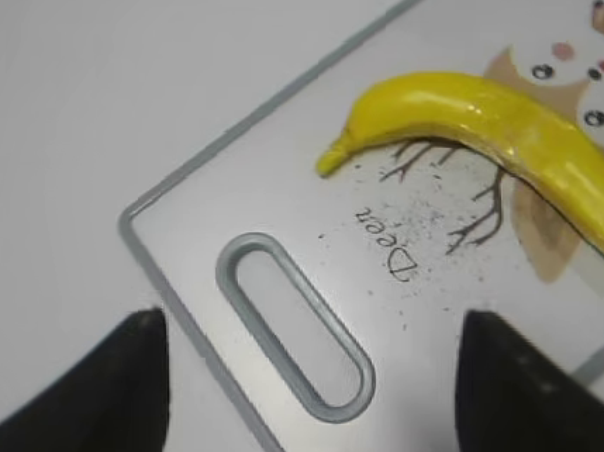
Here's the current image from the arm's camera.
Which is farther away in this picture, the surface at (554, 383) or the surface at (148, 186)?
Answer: The surface at (148, 186), I'd say.
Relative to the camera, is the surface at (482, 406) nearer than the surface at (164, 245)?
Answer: Yes
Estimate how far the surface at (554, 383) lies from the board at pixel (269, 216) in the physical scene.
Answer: About 29.3 cm.
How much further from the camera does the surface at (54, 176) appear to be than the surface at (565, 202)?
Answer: 8.4 cm behind.
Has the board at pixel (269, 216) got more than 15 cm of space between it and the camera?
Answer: Yes
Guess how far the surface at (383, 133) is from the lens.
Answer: Roughly 36.4 cm from the viewpoint.
